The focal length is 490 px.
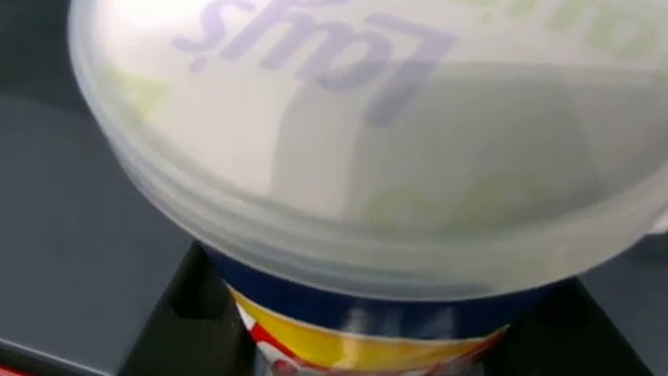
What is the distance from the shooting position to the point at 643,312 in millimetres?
242

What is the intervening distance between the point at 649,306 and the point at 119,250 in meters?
0.26

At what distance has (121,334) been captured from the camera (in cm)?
22.2

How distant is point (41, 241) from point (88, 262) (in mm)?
29

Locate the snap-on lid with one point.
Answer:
(412,118)

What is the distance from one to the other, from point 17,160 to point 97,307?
0.11 metres

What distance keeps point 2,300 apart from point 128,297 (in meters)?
0.06

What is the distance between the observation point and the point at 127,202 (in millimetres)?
260

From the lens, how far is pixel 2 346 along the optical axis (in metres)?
0.22

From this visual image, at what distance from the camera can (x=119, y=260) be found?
241mm

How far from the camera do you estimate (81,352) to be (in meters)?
0.22

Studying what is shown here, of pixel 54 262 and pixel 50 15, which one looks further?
pixel 50 15

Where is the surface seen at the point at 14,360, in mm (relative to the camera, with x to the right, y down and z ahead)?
(-144, 78, 217)

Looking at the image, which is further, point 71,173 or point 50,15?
point 50,15

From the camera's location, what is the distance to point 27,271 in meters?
0.24

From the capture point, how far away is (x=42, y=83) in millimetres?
302

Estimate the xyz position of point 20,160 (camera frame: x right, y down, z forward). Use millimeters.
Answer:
(-175, -15, 270)
